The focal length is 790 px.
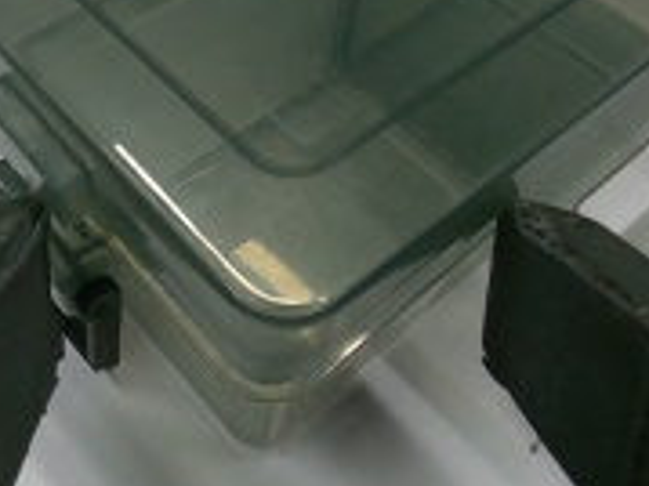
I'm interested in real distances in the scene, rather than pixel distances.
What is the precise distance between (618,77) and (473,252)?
0.025 meters

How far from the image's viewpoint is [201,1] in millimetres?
94

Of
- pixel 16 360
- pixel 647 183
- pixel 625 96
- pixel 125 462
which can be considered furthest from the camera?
pixel 647 183

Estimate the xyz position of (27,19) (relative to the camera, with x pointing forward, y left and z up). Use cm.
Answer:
(8.5, 3.4, 2.6)

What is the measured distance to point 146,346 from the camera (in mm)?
128

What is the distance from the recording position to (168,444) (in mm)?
121

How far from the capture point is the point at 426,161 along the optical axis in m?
0.082

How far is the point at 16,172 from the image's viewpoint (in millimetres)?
89

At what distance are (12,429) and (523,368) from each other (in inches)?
2.12

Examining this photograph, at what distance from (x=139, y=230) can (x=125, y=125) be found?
11 millimetres

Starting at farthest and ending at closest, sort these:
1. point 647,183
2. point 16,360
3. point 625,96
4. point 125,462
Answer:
point 647,183
point 125,462
point 625,96
point 16,360

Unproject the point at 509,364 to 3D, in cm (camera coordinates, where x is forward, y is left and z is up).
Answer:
(9.2, -2.0, -1.3)

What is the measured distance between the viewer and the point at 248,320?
0.072m

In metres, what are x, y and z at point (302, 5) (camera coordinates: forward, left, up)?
(0.107, 0.003, 0.032)

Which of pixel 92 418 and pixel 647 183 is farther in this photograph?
pixel 647 183

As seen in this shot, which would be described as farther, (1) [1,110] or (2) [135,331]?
(2) [135,331]

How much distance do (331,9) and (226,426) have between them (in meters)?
0.064

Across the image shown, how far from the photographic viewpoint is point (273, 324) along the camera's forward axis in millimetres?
71

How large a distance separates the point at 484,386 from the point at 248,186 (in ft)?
0.233

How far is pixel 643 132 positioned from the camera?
4.02 inches

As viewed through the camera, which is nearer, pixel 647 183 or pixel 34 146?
pixel 34 146

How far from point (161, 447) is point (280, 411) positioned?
38 millimetres

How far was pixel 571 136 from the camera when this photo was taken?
0.297 ft
